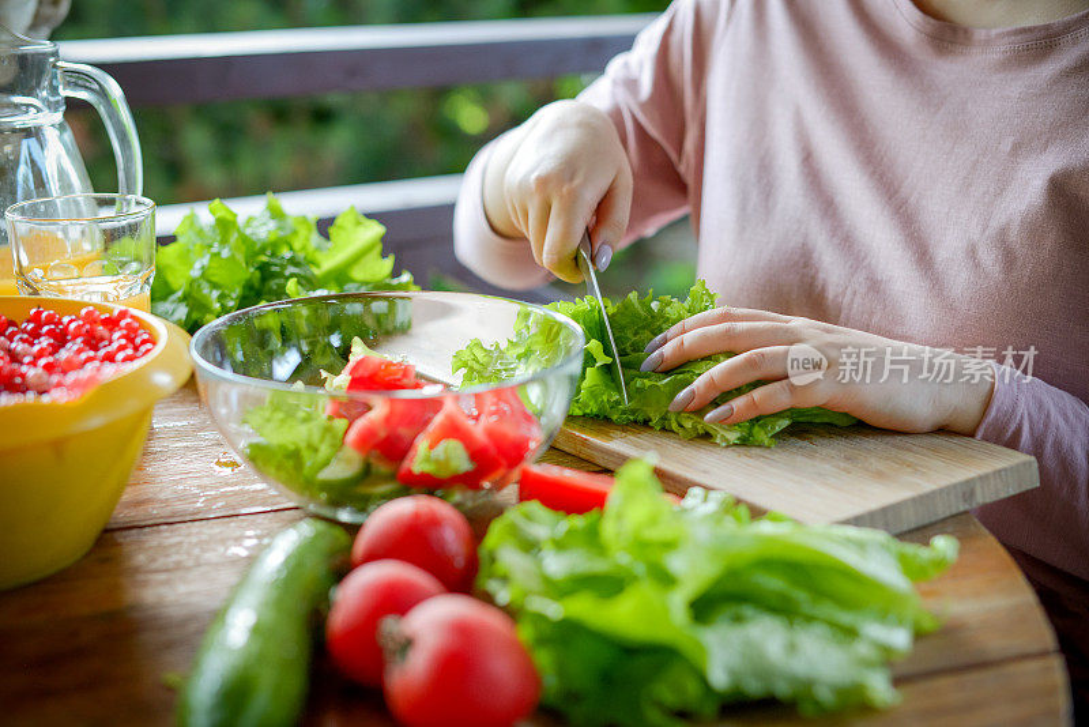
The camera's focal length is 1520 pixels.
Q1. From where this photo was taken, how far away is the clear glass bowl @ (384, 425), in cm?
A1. 82.3 cm.

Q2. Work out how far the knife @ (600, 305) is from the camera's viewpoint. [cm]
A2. 102.0 cm.

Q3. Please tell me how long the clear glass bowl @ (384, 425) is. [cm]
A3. 20.6 cm.

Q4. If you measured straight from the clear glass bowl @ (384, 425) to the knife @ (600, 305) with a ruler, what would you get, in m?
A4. 0.244 m.

